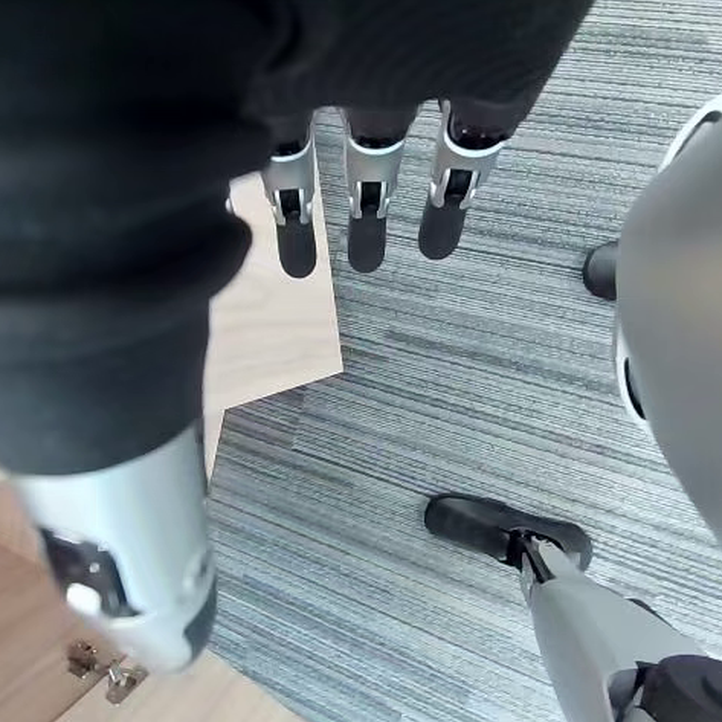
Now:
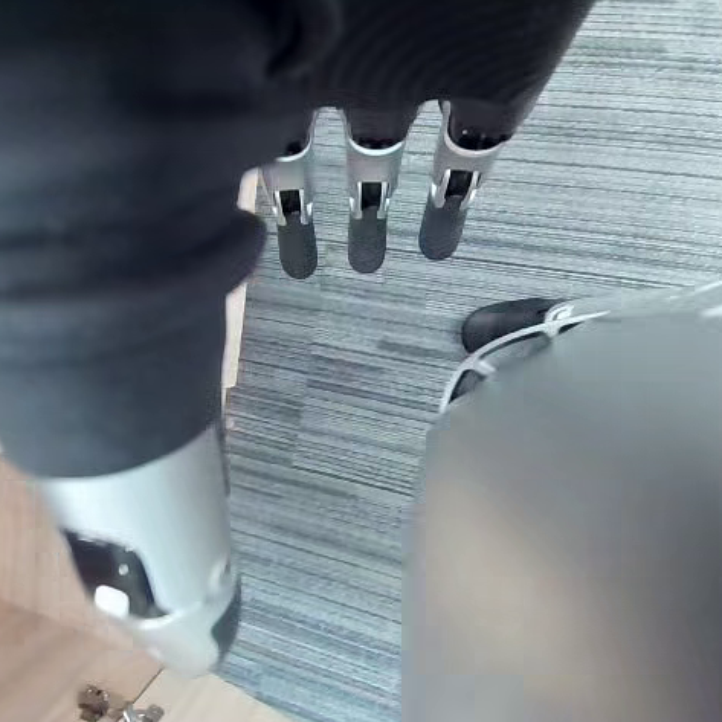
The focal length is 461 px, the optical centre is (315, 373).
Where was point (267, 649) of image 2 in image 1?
[255, 625]
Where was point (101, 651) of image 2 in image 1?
hidden
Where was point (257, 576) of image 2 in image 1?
[250, 553]
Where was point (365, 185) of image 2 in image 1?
on the gripper
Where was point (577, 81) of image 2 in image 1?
[609, 71]
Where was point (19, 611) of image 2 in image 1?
[24, 564]
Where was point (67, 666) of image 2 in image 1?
[63, 620]
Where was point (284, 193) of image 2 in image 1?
on the gripper
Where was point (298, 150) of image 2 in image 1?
on the gripper
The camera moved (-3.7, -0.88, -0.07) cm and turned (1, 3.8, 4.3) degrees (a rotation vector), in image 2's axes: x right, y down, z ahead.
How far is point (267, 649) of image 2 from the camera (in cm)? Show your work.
Same point in image 1: (255, 625)
Lens distortion: small
Corrected for the turn = (255, 625) rotated by (-1, -3.8, -4.3) degrees = (243, 643)
Shift in x = 243 - 267 = -24 px
Pixels from centre = 243 - 315 = -72 px
Depth = (focal length * move right - pixels from centre * move ahead) / shift = (461 * (-3.7) - (-72) * (-0.07)) / (-24) = (-1705.7 - 5.04) / (-24) = -1710.74 / (-24) = 71.3 cm
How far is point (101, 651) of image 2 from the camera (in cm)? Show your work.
Same point in image 1: hidden, so can't triangulate
Depth by eye ≈ 66.0 cm
